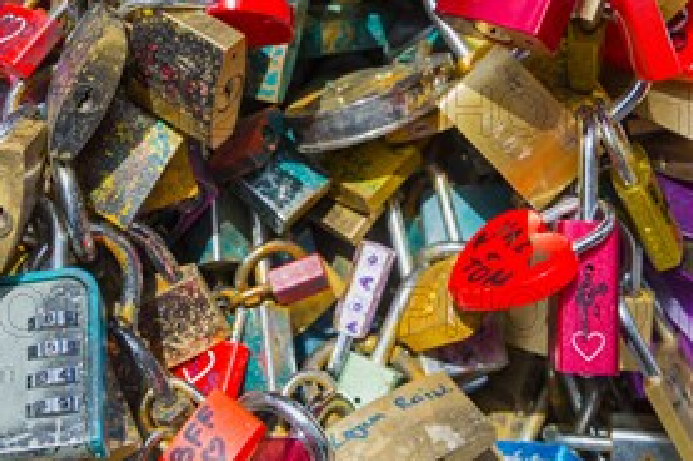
The z-distance from the camera to the pink padlock located at (591, 276) is 54 centimeters.
Point (183, 336) appears at a camera distance of 53 centimeters.
From the viewpoint of this photo, point (193, 452) is 50 centimeters away.
The z-distance from the camera to point (366, 379) is 55 centimeters.
